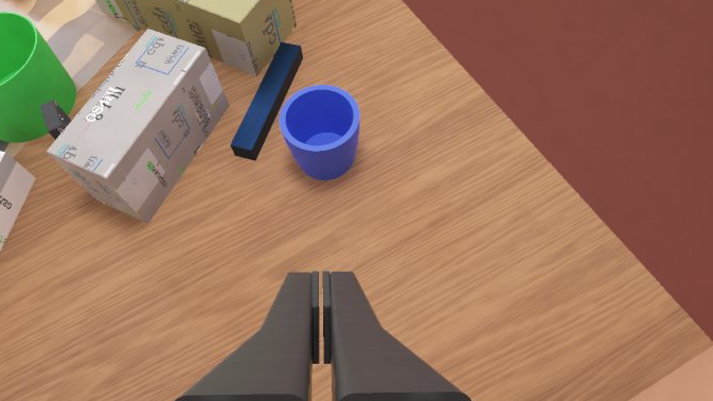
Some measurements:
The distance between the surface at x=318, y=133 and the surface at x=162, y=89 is 12.4 centimetres.
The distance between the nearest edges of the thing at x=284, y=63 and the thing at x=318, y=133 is 2.7 centimetres.
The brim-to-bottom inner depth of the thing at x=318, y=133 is 4.8 centimetres.
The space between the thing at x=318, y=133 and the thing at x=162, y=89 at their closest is 7.0 centimetres.
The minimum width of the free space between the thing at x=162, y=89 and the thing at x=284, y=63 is 2.5 centimetres.
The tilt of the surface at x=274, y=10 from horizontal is 90°.
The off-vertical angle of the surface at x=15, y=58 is 3°.
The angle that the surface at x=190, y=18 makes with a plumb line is 0°.
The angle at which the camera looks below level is 63°.
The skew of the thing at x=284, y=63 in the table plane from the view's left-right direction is 72°.
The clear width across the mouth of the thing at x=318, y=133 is 4.9 centimetres.
